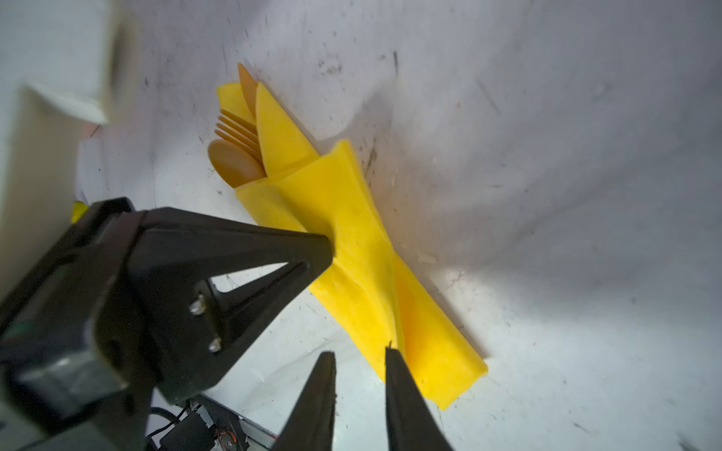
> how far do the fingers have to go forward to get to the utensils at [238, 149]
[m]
0.091 m
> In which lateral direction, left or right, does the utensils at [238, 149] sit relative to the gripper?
left
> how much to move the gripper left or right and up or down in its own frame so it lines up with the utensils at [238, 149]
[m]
left 0.068 m, up 0.054 m
